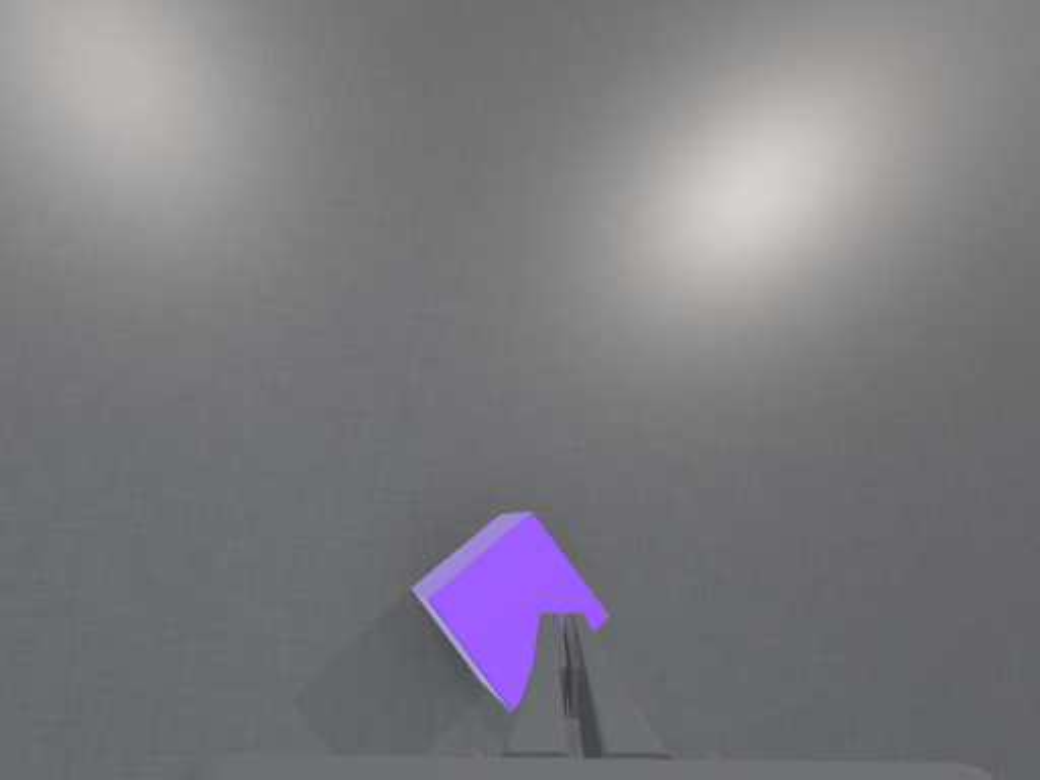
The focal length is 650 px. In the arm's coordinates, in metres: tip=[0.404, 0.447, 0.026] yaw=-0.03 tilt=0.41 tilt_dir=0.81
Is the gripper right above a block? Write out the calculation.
Block: at (504, 600)
Going straight down, the gripper lands at: (507, 609)
Offset right in the picture ≈ 0.000 m
Offset up in the picture ≈ 0.003 m
Picture right, in the arm's axes = (cos(yaw), sin(yaw)) = (cos(-0.03), sin(-0.03)) = (1.000, -0.030)
Picture up, in the arm's axes = (-sin(yaw), cos(yaw)) = (0.030, 1.000)
Move = offset right * picture right + offset up * picture up = 0.000 * (1.000, -0.030) + 0.003 * (0.030, 1.000) = (0.000, 0.003) m
New position = tip + move = (0.404, 0.447) + (0.000, 0.003) = (0.404, 0.450) m
Length of the move = sqrt(0.000^2 + 0.003^2) = 0.003 m
Lined up (within 0.02 m)? 0.003 < 0.02, so yes
